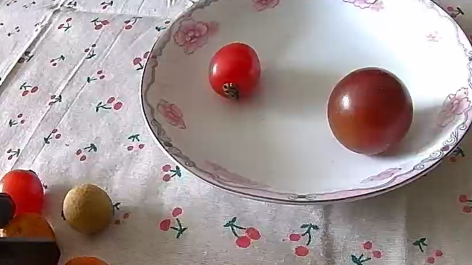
### A point further along the ray from the smooth dark round tomato @ [369, 110] past the small glossy red tomato @ [235, 68] lies on which side of the small glossy red tomato @ [235, 68], right or left?
left

### Which edge of the image, right or left, should be trimmed inward to remove the smooth dark round tomato @ [369, 110] while keeping the small glossy red tomato @ [235, 68]?
right

